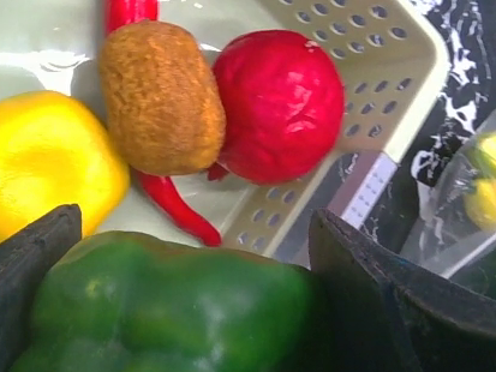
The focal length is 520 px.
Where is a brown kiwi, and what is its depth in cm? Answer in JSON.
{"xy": [161, 95], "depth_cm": 20.1}
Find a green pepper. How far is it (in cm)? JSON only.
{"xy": [169, 340], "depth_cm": 8.4}
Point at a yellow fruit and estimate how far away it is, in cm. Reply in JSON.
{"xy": [37, 162], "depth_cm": 20.7}
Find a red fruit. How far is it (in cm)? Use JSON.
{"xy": [281, 101], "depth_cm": 22.7}
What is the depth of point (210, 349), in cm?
8.4
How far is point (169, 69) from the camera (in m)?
0.203
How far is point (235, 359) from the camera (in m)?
0.086
